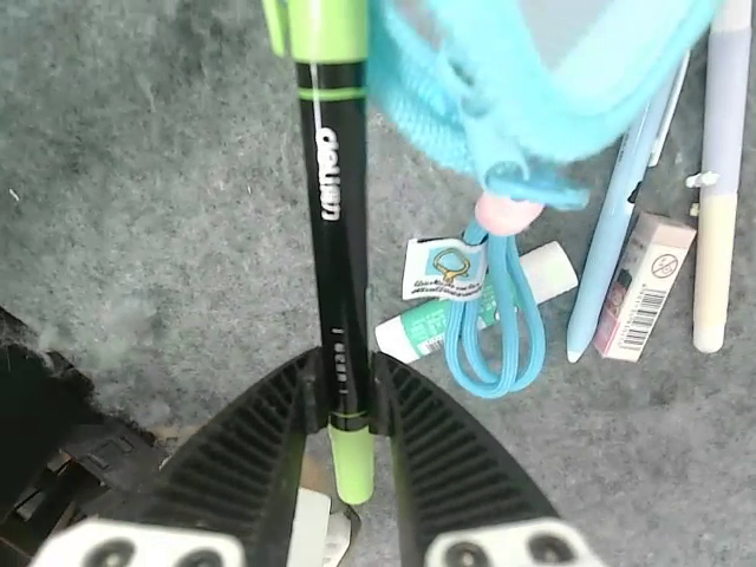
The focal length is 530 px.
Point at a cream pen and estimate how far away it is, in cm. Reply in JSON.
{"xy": [711, 213], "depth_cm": 20.2}
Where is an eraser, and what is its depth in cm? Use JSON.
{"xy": [644, 285], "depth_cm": 20.7}
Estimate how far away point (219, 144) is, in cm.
19.7
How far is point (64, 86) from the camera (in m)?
0.189
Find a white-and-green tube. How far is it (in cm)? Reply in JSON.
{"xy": [543, 272], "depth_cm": 20.2}
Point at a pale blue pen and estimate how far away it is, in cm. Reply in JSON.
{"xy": [620, 236], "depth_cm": 20.4}
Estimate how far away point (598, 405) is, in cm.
24.7
